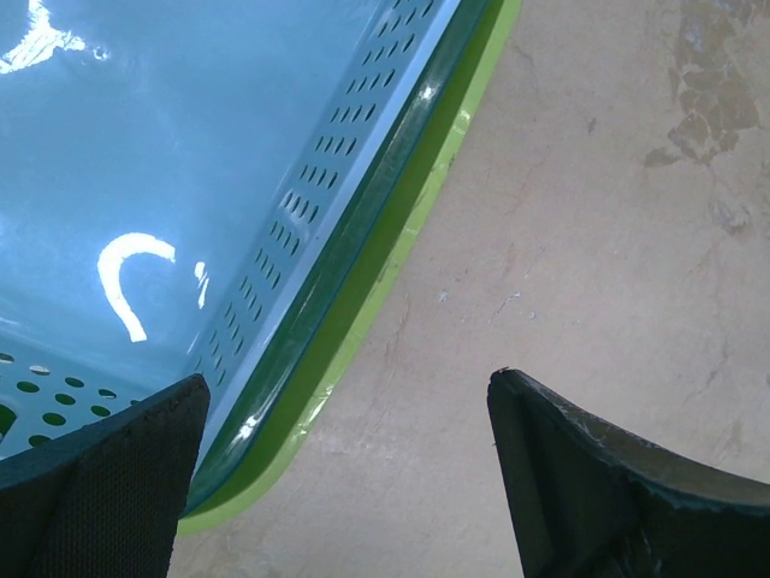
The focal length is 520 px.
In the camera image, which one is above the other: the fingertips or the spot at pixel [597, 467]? The fingertips
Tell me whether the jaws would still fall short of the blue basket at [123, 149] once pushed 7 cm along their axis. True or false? True
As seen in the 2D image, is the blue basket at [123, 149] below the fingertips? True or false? False
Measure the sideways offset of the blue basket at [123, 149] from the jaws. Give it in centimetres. 12.6 cm to the left
